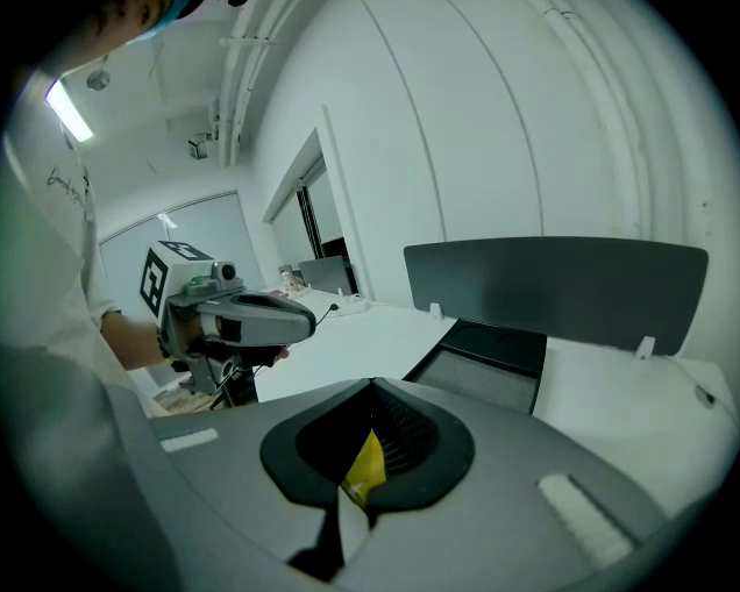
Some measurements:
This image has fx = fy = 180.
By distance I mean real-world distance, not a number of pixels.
Now find how far the spot at (x=256, y=227) is from the spot at (x=275, y=195).
=> 105 cm
Now find how far the spot at (x=344, y=265) is from the spot at (x=270, y=261).
=> 218 cm
Now find how far the spot at (x=507, y=229) is from the spot at (x=369, y=243).
=> 59 cm
